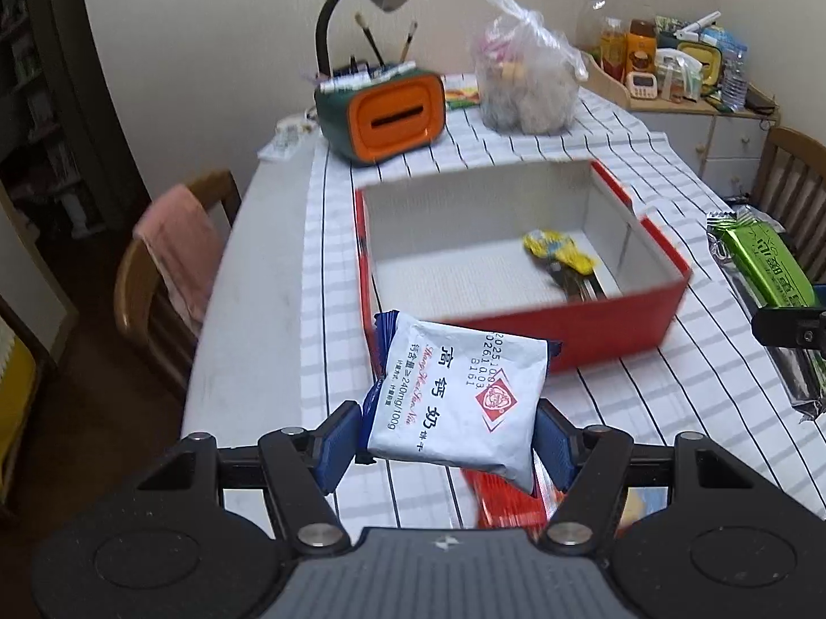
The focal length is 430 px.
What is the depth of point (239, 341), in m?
0.433
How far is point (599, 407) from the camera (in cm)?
35.5
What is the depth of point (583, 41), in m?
0.916
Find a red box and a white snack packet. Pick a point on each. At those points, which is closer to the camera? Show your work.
Red box: pixel (442, 253), depth ≈ 50.9 cm
White snack packet: pixel (457, 399), depth ≈ 13.7 cm
Comparison: 13.7 < 50.9
Answer: white snack packet
